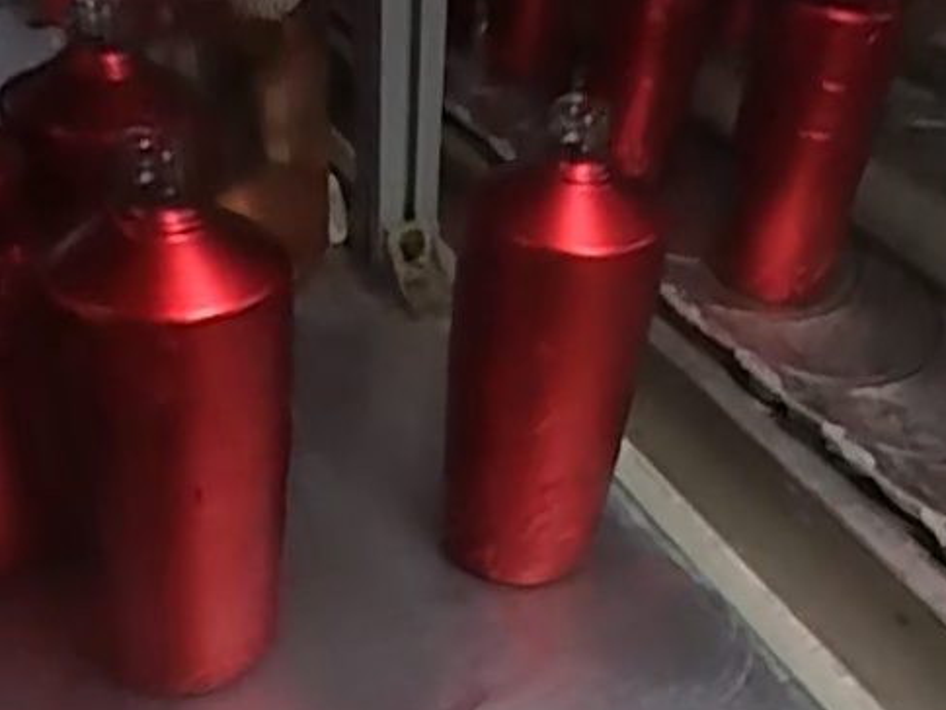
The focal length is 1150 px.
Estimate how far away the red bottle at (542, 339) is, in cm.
50.1
